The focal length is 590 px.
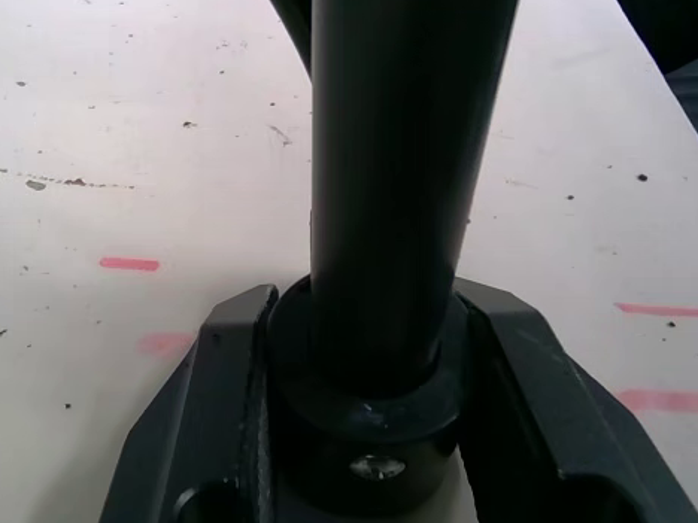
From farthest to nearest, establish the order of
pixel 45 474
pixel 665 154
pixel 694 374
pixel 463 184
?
pixel 665 154, pixel 694 374, pixel 45 474, pixel 463 184

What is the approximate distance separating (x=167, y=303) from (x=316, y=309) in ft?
0.159

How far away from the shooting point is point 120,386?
0.097 m

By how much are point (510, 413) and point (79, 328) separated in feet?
0.245

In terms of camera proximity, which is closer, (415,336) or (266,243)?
(415,336)

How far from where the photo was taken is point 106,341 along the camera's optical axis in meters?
0.101

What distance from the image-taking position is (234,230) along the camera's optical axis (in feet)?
0.396

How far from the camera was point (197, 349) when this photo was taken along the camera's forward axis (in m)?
0.071

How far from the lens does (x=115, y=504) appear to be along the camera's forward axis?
0.058m

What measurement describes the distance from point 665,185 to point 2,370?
5.89 inches

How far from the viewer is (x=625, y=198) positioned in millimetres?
143

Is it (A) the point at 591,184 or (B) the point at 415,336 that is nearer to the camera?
(B) the point at 415,336

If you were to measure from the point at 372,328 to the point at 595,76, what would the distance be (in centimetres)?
14.5

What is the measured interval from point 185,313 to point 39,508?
0.039 m

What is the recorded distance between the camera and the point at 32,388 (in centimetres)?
9.4

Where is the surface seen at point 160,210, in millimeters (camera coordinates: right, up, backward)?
(-40, 11, -121)

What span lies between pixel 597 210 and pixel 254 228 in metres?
0.078

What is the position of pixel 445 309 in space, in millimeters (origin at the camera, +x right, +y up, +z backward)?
(11, -5, -69)

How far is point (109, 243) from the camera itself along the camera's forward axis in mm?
114

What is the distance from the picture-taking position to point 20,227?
11.3cm

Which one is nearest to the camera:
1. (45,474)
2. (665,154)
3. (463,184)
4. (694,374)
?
(463,184)

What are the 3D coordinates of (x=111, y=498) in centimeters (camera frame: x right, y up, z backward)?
(-2.4, -2.4, -5.9)

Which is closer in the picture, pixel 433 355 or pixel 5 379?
pixel 433 355
